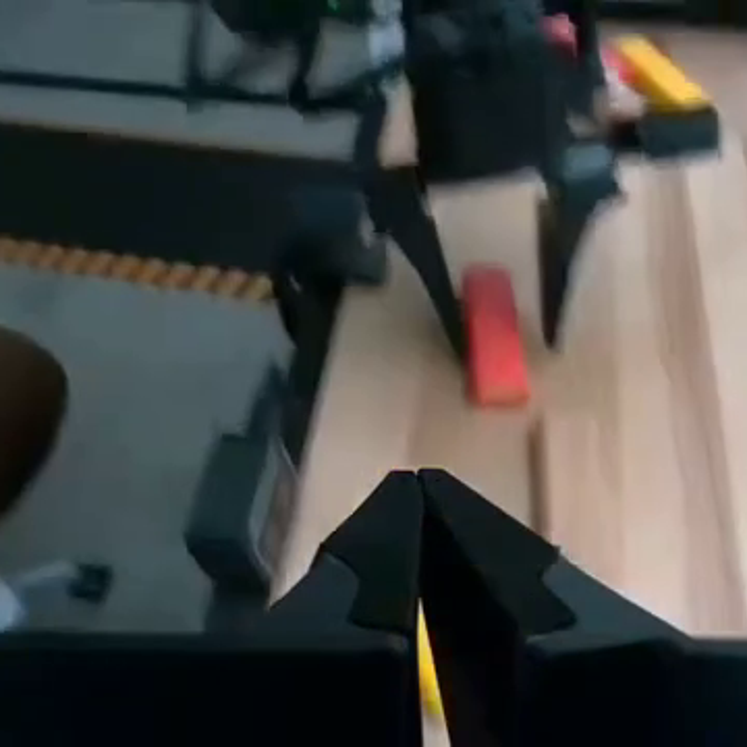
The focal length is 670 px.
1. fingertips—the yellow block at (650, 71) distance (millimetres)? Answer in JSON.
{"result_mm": 421}
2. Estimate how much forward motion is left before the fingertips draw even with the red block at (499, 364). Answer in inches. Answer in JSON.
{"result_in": 7.5}
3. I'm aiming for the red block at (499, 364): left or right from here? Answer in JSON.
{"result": "right"}
